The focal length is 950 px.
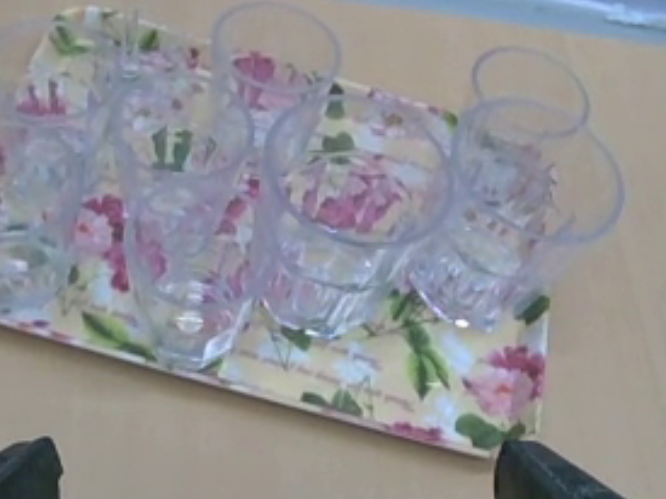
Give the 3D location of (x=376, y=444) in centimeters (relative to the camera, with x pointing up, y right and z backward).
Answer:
(-9.1, 2.0, -43.4)

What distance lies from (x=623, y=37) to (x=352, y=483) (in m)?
0.406

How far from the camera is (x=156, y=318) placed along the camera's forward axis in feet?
1.460

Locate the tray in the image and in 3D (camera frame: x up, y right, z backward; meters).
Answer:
[357, 398], at (-0.071, 0.011, -0.444)

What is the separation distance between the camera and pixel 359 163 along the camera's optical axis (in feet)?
1.738

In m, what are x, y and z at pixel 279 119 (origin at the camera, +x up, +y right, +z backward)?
(0.069, -0.029, -0.525)

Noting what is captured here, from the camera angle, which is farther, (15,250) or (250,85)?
(250,85)

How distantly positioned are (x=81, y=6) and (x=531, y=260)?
298mm

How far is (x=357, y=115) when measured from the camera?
1.819 ft

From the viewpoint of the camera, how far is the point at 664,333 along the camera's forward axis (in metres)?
0.515

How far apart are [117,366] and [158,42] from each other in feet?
0.683

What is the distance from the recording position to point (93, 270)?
455mm

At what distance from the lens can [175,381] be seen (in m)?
0.431

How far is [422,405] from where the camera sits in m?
0.450

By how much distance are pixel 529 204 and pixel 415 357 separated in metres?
0.113

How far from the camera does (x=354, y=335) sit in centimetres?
46.6

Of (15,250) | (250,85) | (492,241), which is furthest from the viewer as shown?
(250,85)
